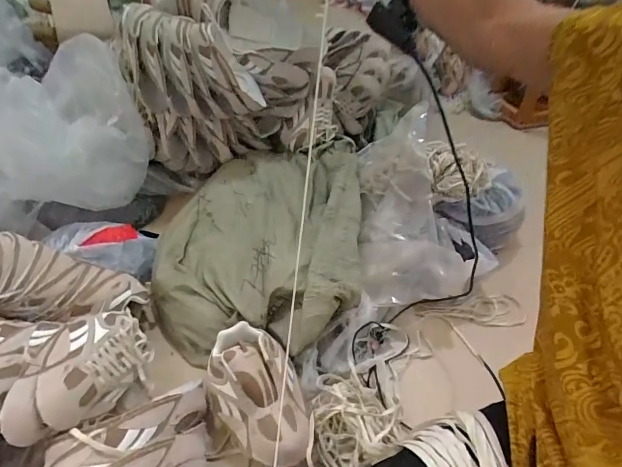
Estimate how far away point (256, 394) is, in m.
0.60
